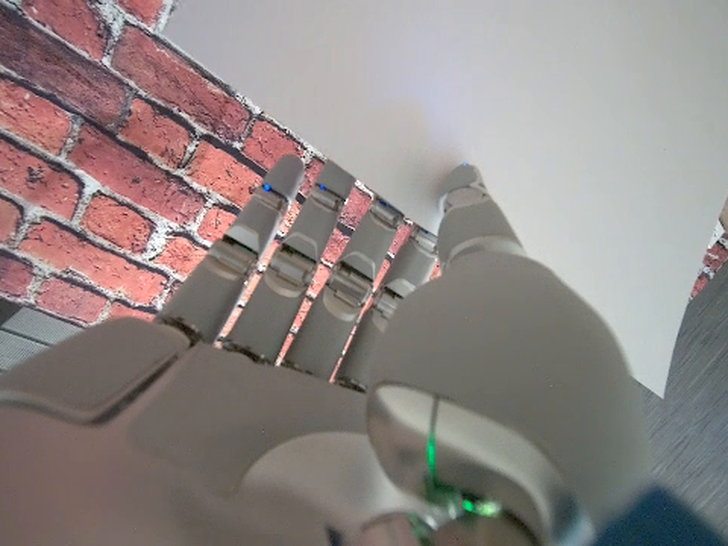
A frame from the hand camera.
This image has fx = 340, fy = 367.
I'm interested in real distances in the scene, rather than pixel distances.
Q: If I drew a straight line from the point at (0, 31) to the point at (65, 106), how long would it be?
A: approximately 8.6 cm
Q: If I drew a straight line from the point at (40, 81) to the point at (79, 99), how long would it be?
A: approximately 4.2 cm
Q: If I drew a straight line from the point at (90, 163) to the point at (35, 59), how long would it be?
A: approximately 11.8 cm
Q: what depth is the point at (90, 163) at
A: approximately 45.4 cm
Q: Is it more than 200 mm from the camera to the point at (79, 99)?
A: yes
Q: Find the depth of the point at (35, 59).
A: approximately 40.8 cm
